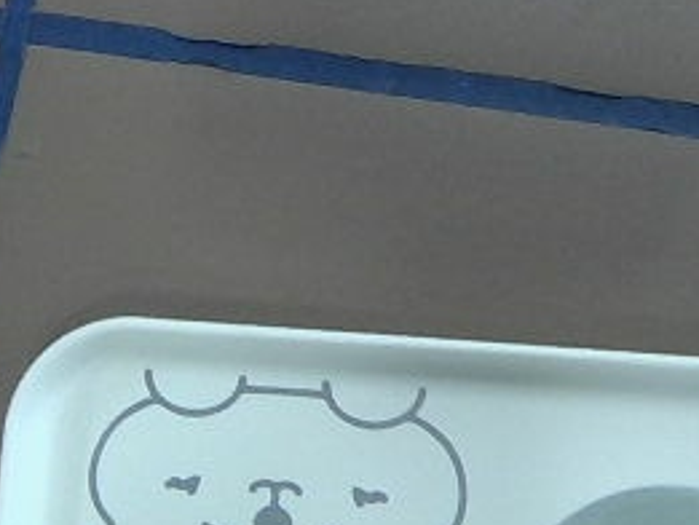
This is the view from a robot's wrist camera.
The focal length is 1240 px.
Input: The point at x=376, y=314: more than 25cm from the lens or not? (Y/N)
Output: Y.
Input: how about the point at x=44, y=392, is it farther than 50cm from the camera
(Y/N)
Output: N.
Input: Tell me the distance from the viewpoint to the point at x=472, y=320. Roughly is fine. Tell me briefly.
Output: 34cm, roughly.
